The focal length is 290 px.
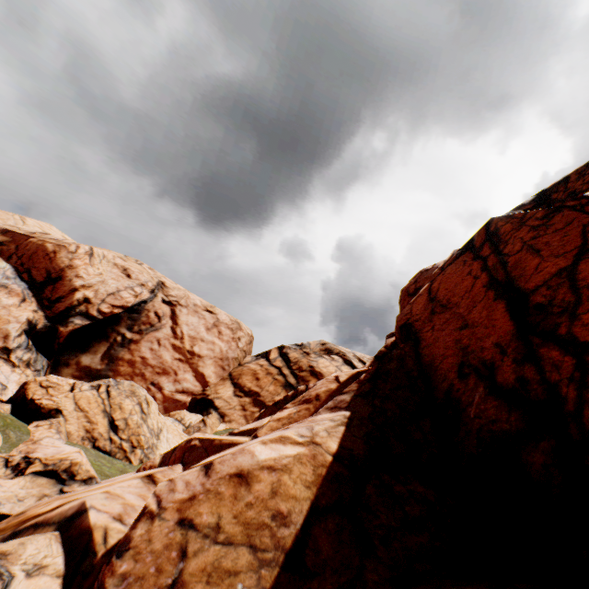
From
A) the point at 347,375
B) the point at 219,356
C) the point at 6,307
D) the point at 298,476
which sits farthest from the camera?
the point at 219,356

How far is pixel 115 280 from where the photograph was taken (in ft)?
103

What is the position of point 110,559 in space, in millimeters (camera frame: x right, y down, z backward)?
(-3373, 4861, -5410)

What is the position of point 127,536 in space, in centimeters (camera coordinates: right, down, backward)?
(-328, 474, -578)

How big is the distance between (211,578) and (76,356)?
31044 millimetres

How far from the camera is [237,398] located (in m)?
33.1

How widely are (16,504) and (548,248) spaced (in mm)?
19509

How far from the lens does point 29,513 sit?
9188mm

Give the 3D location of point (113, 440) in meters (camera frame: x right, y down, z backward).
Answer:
(-11.16, 9.00, -18.17)

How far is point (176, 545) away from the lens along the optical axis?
216 inches

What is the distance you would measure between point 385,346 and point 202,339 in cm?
2577

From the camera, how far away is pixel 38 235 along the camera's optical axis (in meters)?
30.5

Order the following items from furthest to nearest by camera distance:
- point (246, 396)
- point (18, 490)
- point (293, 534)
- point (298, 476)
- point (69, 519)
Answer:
point (246, 396) → point (18, 490) → point (69, 519) → point (298, 476) → point (293, 534)

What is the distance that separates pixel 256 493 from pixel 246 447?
3.83 feet

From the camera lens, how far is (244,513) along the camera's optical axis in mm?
6055

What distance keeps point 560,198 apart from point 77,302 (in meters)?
35.3

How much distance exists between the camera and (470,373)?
9.76 metres

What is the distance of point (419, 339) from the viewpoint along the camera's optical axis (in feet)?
40.8

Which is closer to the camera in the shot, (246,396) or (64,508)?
(64,508)

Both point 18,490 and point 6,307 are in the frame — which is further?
point 6,307

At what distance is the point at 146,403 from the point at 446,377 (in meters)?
21.3

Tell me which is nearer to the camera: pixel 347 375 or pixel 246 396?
pixel 347 375

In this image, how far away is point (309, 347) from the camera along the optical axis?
46469 mm
